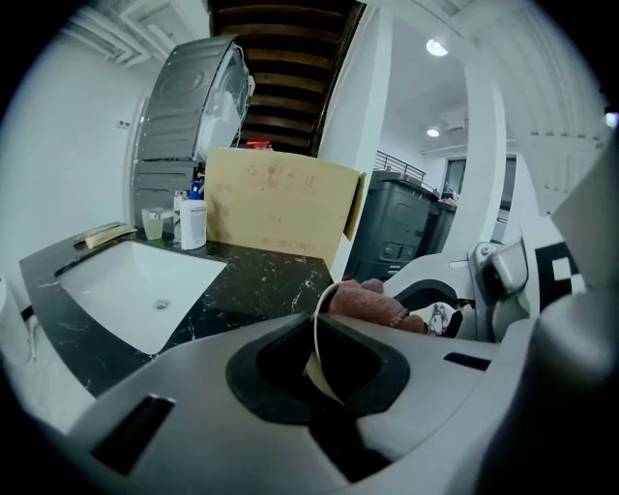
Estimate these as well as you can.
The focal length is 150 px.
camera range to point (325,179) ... 0.453 meters
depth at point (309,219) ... 0.509 meters
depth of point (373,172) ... 0.866 meters
